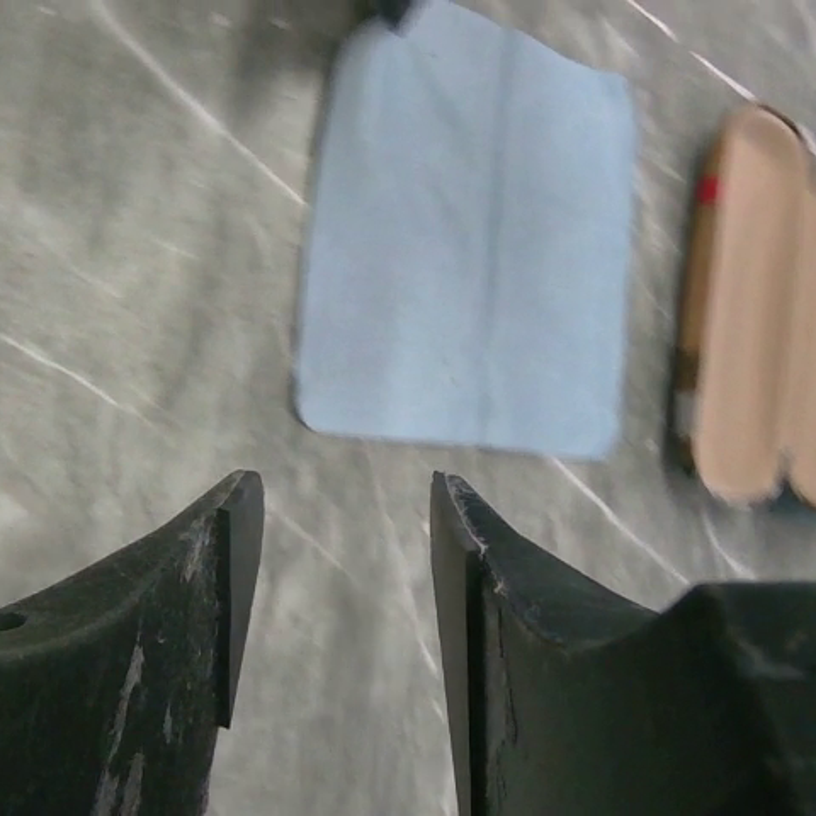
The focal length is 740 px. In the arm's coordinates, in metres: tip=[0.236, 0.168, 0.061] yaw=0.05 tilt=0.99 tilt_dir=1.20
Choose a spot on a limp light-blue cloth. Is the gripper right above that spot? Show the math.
Limp light-blue cloth: at (468, 245)
Where the gripper would land: (240, 473)
Gap right in the picture ≈ 0.078 m
Gap up in the picture ≈ 0.069 m
Picture right, in the arm's axes = (cos(yaw), sin(yaw)) = (cos(0.05), sin(0.05)) = (0.999, 0.050)
Picture up, in the arm's axes = (-sin(yaw), cos(yaw)) = (-0.050, 0.999)
Move = gap right × picture right + gap up × picture up = 0.078 × (0.999, 0.050) + 0.069 × (-0.050, 0.999) = (0.074, 0.073) m
New position = tip + move = (0.236, 0.168) + (0.074, 0.073) = (0.310, 0.241) m
Length of the move = √(0.074² + 0.073²) = 0.104 m
Lined up (within 0.02 m)? 0.104 ≥ 0.02, so no
